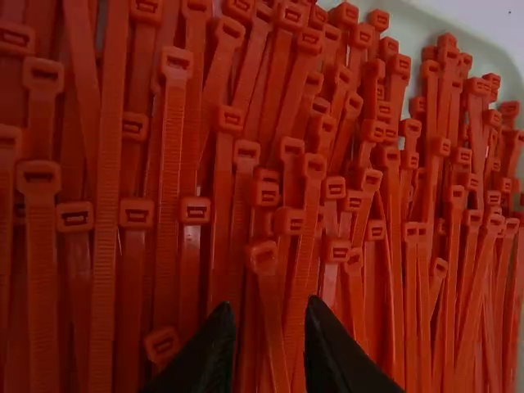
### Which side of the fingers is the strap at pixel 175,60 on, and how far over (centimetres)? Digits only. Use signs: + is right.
-2.8

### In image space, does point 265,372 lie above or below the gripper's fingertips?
below

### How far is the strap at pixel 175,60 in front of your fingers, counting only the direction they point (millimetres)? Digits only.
33

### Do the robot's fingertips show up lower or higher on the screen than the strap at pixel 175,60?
lower

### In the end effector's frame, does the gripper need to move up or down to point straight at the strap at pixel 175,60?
up

